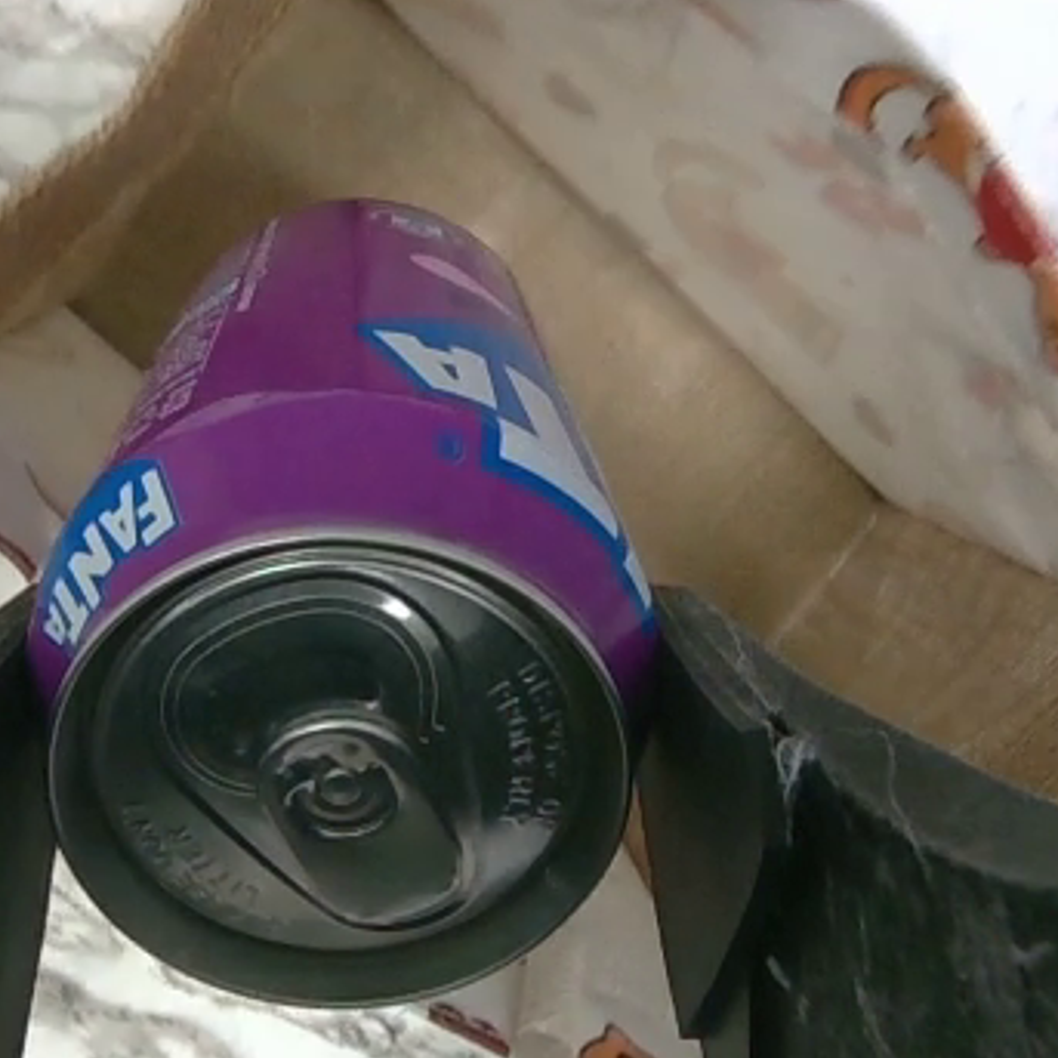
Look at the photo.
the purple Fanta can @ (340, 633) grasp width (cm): 6.0
